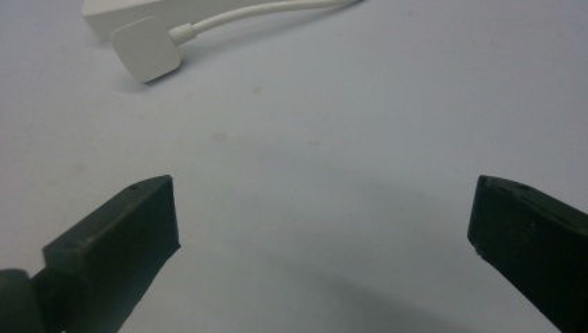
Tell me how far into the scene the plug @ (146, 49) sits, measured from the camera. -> 20.1 centimetres, roughly.
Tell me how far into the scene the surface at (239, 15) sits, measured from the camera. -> 21.9 centimetres, roughly.
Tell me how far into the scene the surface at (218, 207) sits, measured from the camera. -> 16.3 centimetres, roughly.
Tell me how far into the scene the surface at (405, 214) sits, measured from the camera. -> 15.3 centimetres, roughly.
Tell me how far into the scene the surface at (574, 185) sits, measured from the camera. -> 15.3 centimetres, roughly.
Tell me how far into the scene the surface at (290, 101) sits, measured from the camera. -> 19.7 centimetres, roughly.
